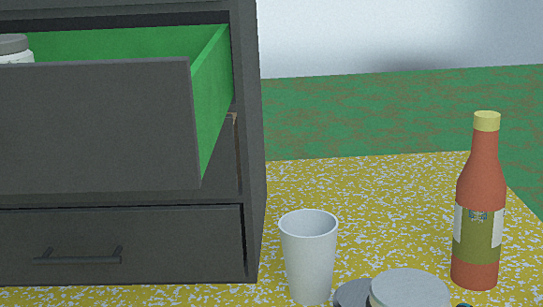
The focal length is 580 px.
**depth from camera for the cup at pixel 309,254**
27.9 in.

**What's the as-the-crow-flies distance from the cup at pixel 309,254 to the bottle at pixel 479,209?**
8.5 in.

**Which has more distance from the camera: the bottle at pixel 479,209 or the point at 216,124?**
The bottle at pixel 479,209.

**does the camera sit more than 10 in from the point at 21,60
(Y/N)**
Y.

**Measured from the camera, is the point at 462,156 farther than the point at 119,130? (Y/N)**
Y.

